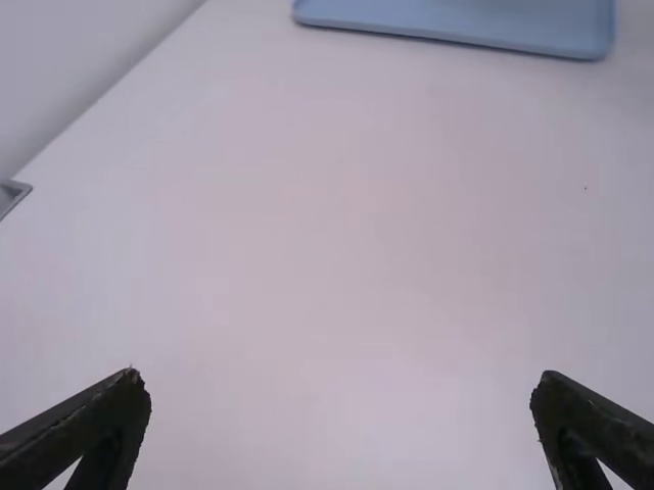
(1) For point (221, 149) and point (284, 355), whose distance to the camera is larger? Format: JSON
Solution: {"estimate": "point (221, 149)"}
(2) Is point (99, 439) nearer than 200 mm to the camera or not? Format: JSON
Solution: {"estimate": true}
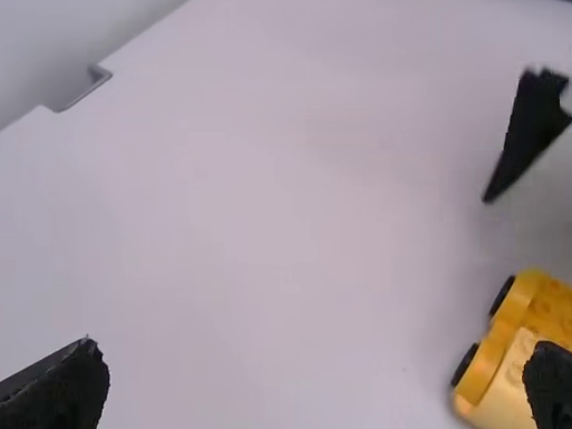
(3) For point (490, 388) and point (432, 38), whose distance to the camera is larger? Format: JSON
Solution: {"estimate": "point (432, 38)"}
(4) Is point (135, 295) nearer than 410 mm to the camera or not? Format: JSON
Solution: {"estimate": true}
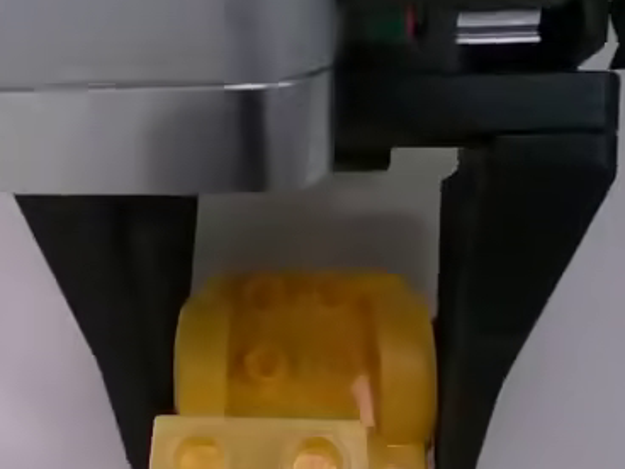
(5) For point (260, 296) and point (512, 157), whose distance to the camera is larger? Format: JSON
Solution: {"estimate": "point (260, 296)"}
(6) Is point (396, 408) nearer than 300 mm to the camera or not? Format: JSON
Solution: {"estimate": true}
